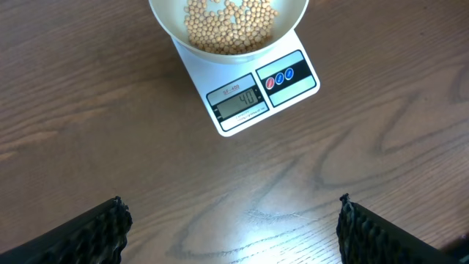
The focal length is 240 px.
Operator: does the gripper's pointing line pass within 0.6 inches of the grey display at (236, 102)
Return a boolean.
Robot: false
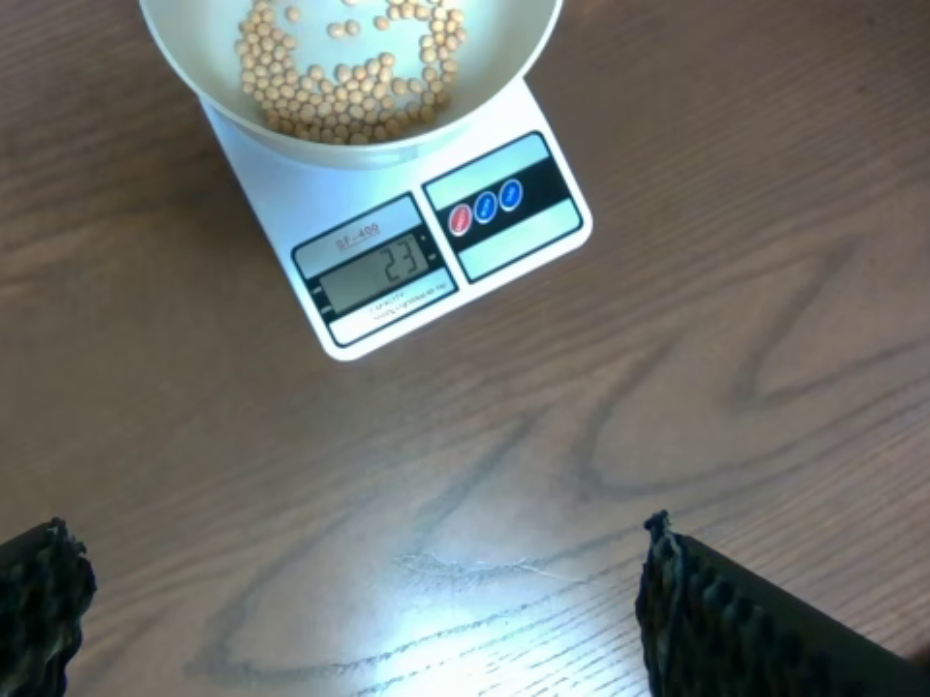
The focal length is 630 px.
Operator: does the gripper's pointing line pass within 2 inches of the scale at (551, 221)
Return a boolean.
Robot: false
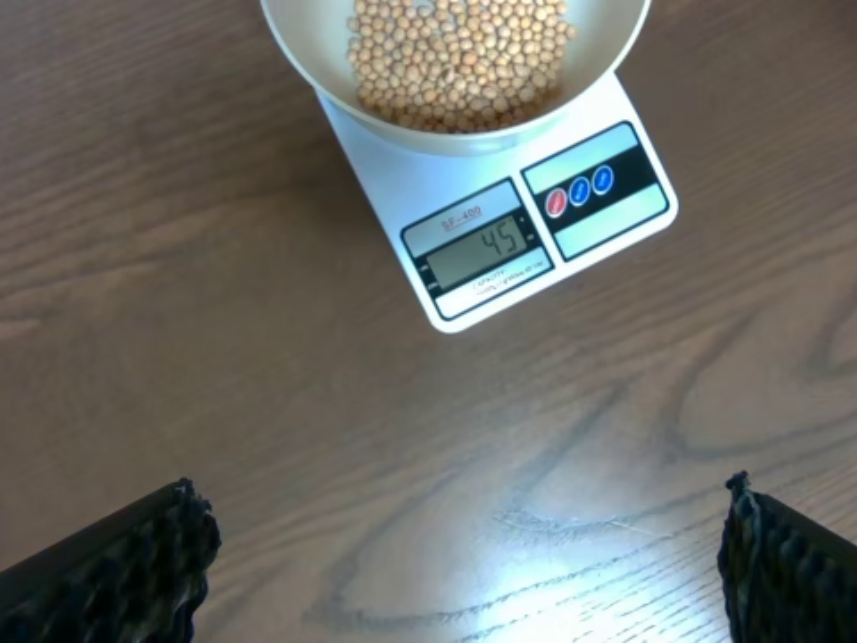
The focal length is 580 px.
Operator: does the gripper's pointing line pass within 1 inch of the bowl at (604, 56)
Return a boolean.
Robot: false
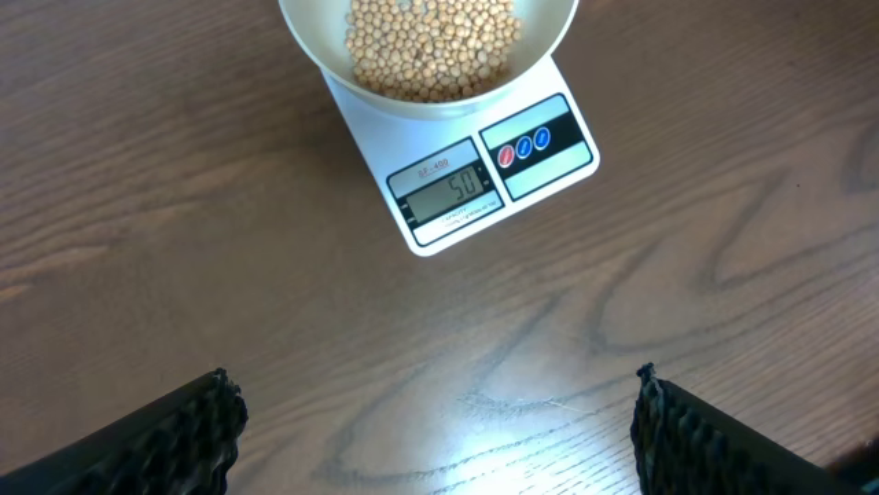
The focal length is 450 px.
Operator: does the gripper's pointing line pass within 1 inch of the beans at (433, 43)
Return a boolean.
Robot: false
